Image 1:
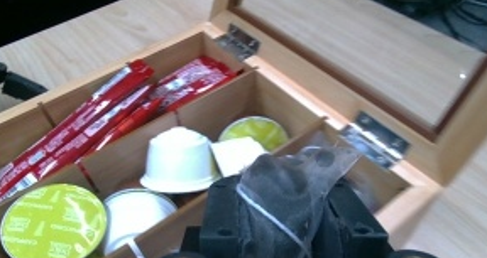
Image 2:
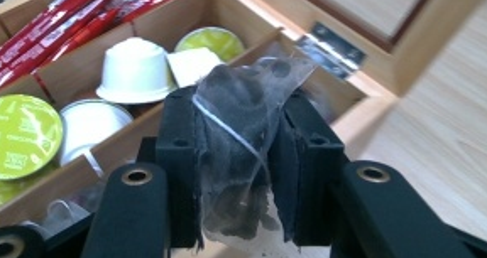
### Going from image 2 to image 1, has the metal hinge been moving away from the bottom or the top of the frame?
the top

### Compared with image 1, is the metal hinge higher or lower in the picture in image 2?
higher

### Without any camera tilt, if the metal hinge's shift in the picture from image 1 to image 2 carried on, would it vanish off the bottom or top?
top

